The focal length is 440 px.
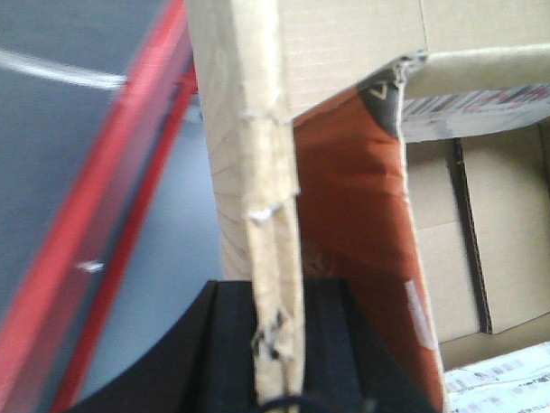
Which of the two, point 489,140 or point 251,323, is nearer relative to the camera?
point 251,323

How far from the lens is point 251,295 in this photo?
0.096 m

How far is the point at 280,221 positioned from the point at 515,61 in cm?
10.9

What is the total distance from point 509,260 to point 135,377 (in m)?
0.293

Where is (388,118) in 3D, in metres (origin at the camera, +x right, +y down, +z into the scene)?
(0.030, -0.023, 0.116)

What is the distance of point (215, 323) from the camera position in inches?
3.65

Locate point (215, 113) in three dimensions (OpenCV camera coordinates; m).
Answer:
(-0.017, -0.027, 0.126)

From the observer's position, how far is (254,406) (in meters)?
0.074

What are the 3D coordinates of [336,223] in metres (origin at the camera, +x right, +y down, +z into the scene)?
(0.020, 0.006, 0.149)

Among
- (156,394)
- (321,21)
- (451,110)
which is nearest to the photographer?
(156,394)

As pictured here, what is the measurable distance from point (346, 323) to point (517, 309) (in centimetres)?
26.5

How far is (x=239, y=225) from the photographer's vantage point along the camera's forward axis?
9.5 cm

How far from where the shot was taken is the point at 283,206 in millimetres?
82

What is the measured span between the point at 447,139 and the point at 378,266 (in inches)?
7.59

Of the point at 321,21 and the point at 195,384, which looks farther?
the point at 321,21

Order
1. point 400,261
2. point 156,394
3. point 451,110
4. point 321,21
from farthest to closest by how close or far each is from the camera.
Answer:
point 321,21
point 451,110
point 400,261
point 156,394

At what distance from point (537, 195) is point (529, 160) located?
0.082 feet

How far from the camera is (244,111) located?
8.0 centimetres

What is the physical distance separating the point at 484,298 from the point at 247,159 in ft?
0.885

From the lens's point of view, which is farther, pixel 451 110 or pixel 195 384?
pixel 451 110

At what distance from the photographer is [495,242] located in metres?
0.303

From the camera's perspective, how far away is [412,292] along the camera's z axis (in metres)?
0.118

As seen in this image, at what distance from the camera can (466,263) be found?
301 mm
